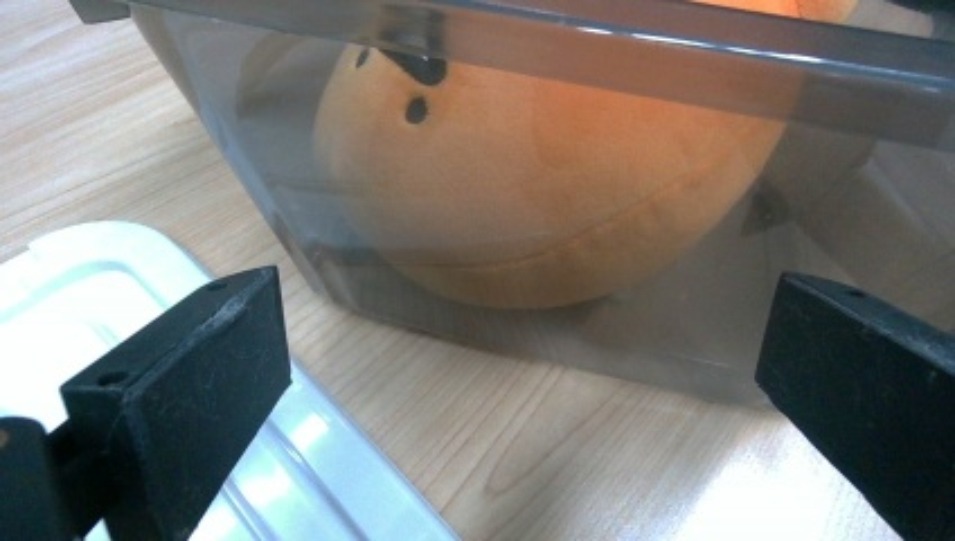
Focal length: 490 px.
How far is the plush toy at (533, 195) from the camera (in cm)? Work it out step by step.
Actual size ≈ 7.7 cm
Edges: (318, 156), (708, 227)
Size in pixels = √((708 - 318)² + (227 - 156)²) = 396 px
Distance from the camera = focal length · actual size / size in pixels = 490 · 7.7 / 396 = 9.5 cm
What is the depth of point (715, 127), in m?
0.081
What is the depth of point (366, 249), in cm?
14.3
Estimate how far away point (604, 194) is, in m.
0.102
